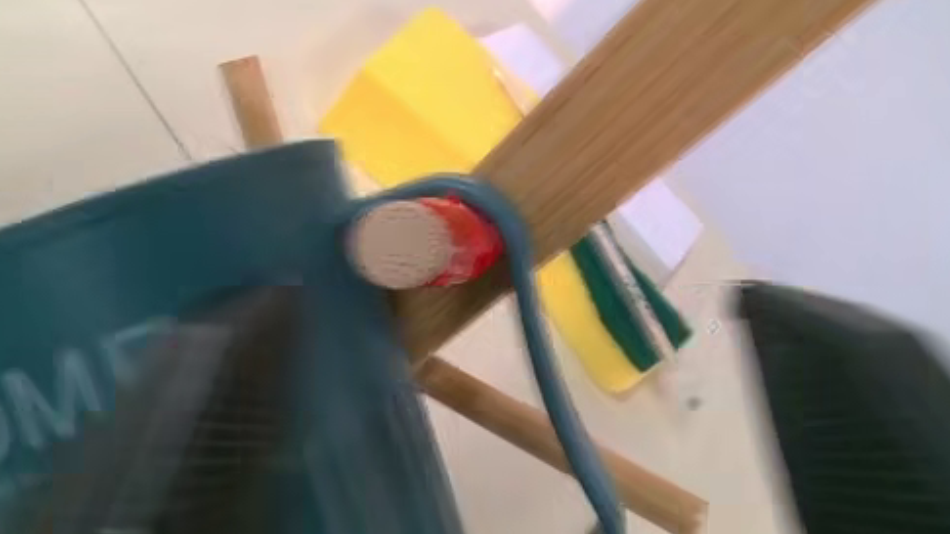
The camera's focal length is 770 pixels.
Q1. Do you know how wide the red-tipped peg near (425, 243) is?
A1. About 1.3 centimetres.

